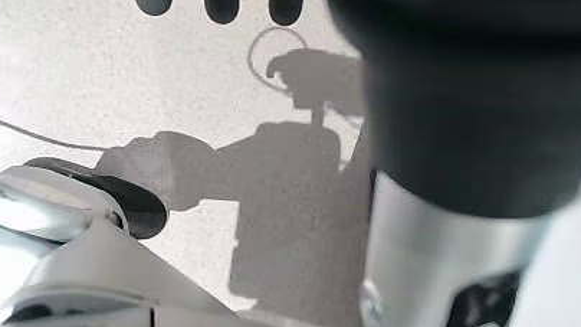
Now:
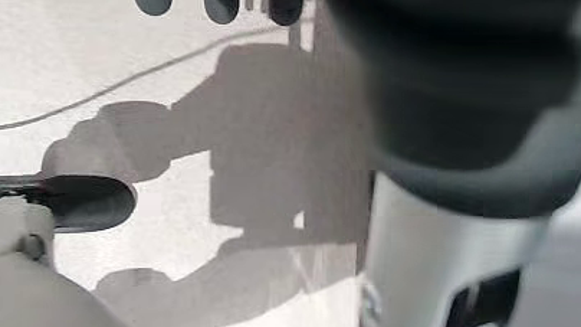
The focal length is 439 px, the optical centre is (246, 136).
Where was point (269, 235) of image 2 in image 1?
[276, 303]
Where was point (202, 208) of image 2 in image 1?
[219, 250]
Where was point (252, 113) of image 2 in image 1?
[291, 178]
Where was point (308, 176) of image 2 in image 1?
[325, 254]
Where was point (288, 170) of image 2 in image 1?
[308, 242]
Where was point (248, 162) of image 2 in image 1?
[274, 221]
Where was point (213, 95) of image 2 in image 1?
[262, 151]
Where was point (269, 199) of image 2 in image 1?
[283, 264]
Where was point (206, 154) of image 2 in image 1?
[239, 202]
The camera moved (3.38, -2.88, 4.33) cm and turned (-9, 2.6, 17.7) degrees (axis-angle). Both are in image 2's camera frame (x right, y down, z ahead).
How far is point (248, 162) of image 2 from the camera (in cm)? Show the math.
Match in image 1: (274, 221)
Lens distortion: small
With the camera's turn undone = (274, 221) rotated by (9, -2.6, -17.7) degrees = (268, 143)
Parallax in x = 268 − 248 = 20 px
Pixels from centre = 268 − 246 = 22 px
Depth = (focal length × move right − pixels from centre × move ahead) / parallax = (439 × 3.38 − 22 × 4.33) / 20 = (1483.82 − 95.26) / 20 = 1388.56 / 20 = 69.4 cm
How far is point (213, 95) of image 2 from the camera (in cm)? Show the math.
Match in image 1: (262, 151)
Lens distortion: small
With the camera's turn undone = (262, 151) rotated by (9, -2.6, -17.7) degrees = (236, 80)
Parallax in x = 236 − 213 = 23 px
Pixels from centre = 236 − 246 = -10 px
Depth = (focal length × move right − pixels from centre × move ahead) / parallax = (439 × 3.38 − (-10) × 4.33) / 23 = (1483.82 − (-43.3)) / 23 = 1527.12 / 23 = 66.4 cm
